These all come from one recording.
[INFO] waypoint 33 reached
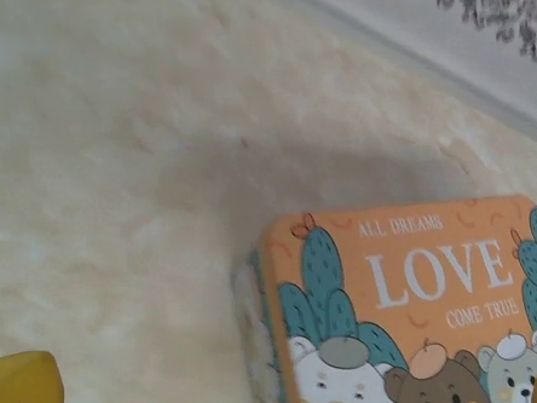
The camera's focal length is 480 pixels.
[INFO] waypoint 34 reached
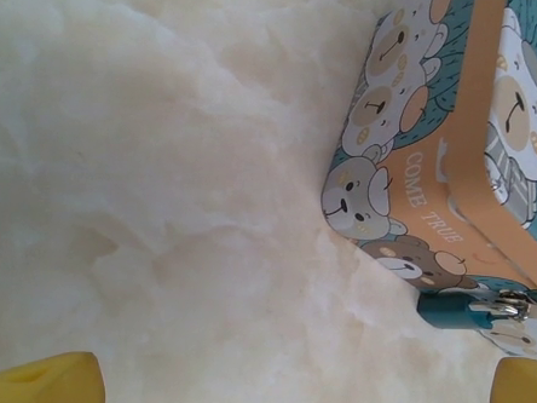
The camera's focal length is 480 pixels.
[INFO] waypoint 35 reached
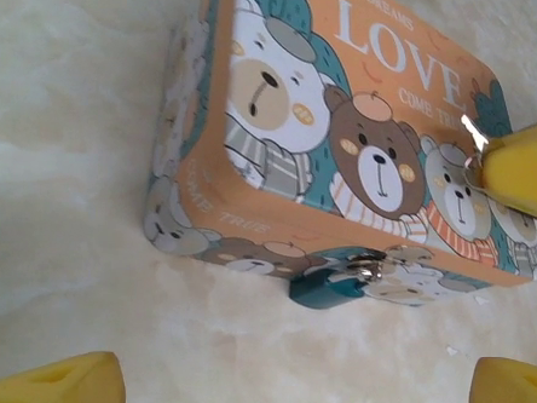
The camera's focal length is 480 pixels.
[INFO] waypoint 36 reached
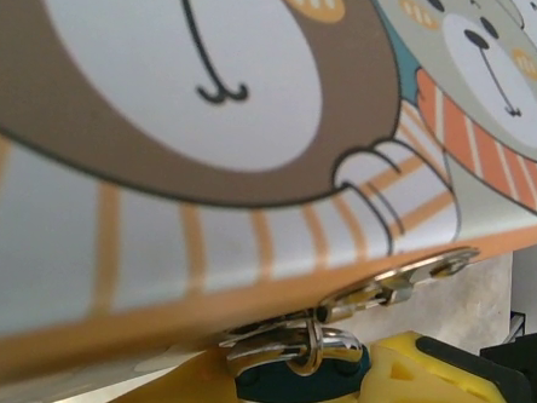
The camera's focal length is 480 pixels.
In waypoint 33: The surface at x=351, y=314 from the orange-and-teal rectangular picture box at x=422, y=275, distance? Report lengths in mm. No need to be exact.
The estimated distance from the orange-and-teal rectangular picture box at x=422, y=275 to the surface at x=351, y=314 is 45 mm.
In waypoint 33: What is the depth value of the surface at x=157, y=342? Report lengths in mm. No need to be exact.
Relative to the camera, the surface at x=157, y=342 sits at a depth of 246 mm.
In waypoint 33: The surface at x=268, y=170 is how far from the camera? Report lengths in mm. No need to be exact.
In camera coordinates, the surface at x=268, y=170 has a depth of 310 mm.
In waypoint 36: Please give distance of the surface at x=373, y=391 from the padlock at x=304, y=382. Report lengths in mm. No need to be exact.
The actual distance between the surface at x=373, y=391 and the padlock at x=304, y=382 is close to 12 mm.
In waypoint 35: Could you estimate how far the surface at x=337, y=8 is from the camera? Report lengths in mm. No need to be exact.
The distance between the camera and the surface at x=337, y=8 comes out to 197 mm.
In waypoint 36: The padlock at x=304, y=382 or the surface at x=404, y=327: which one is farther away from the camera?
Of the pair the padlock at x=304, y=382 and the surface at x=404, y=327, the one farther out is the surface at x=404, y=327.
